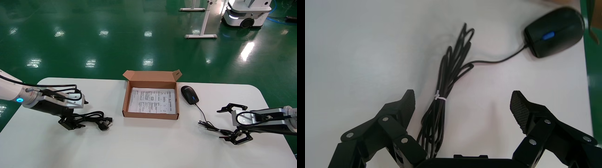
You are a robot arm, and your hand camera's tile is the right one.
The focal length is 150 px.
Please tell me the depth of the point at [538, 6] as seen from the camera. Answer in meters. 0.236 meters
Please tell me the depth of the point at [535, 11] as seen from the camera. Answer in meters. 0.234 meters
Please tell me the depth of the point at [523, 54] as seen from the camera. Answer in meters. 0.224 meters
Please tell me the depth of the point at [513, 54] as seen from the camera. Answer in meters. 0.222 meters
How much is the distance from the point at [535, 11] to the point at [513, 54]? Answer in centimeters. 8.1 centimeters
